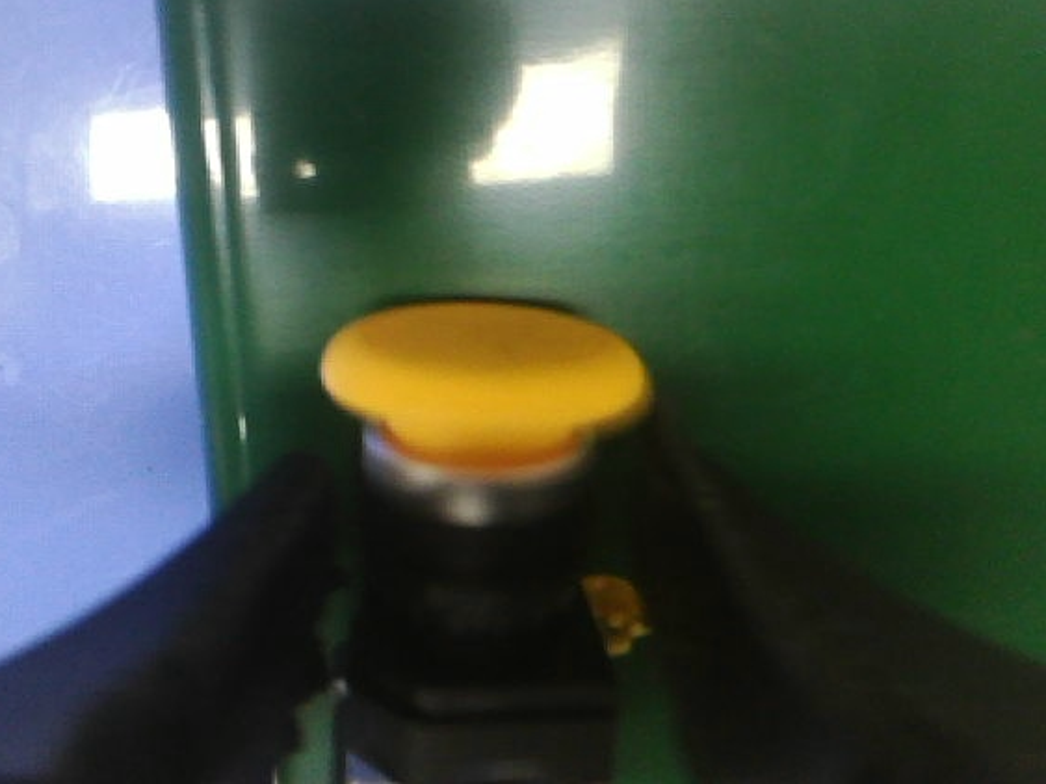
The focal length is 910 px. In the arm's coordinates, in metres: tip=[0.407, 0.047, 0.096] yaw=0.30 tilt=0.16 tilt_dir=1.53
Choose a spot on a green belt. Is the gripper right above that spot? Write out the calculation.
Green belt: at (781, 262)
Going straight down, the gripper lands at: (481, 561)
Gap right in the picture: about 0.039 m
Gap up in the picture: about 0.037 m
Picture right, in the arm's axes = (cos(yaw), sin(yaw)) = (cos(0.30), sin(0.30)) = (0.955, 0.296)
Picture up, in the arm's axes = (-sin(yaw), cos(yaw)) = (-0.296, 0.955)
Move = gap right * picture right + gap up * picture up = 0.039 * (0.955, 0.296) + 0.037 * (-0.296, 0.955) = (0.026, 0.047) m
New position = tip + move = (0.407, 0.047) + (0.026, 0.047) = (0.433, 0.094) m
Distance to move = sqrt(0.026^2 + 0.047^2) = 0.054 m
Lined up (within 0.02 m)? 0.054 >= 0.02, so no
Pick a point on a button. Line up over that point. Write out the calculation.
Button: at (483, 379)
Going straight down, the gripper lands at: (481, 561)
Gap right in the picture: about -0.001 m
Gap up in the picture: about 0.027 m
Picture right, in the arm's axes = (cos(yaw), sin(yaw)) = (cos(0.30), sin(0.30)) = (0.955, 0.296)
Picture up, in the arm's axes = (-sin(yaw), cos(yaw)) = (-0.296, 0.955)
Move = gap right * picture right + gap up * picture up = -0.001 * (0.955, 0.296) + 0.027 * (-0.296, 0.955) = (-0.009, 0.025) m
New position = tip + move = (0.407, 0.047) + (-0.009, 0.025) = (0.398, 0.072) m
Distance to move = sqrt((-0.009)^2 + 0.025^2) = 0.027 m
Lined up already (within 0.02 m)? 0.027 >= 0.02, so no
